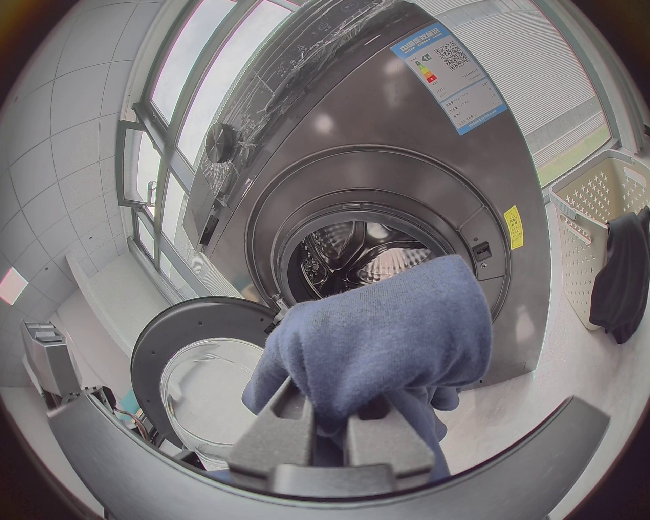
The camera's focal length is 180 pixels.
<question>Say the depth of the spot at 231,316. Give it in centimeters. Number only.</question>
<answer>33</answer>
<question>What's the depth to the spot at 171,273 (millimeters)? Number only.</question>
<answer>2593</answer>
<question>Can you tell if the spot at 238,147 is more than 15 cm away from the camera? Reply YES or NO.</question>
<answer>YES.</answer>
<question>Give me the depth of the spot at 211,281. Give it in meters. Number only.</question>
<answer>2.05</answer>
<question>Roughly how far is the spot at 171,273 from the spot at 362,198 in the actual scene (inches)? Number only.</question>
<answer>148</answer>
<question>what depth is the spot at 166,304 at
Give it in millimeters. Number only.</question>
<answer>2712</answer>
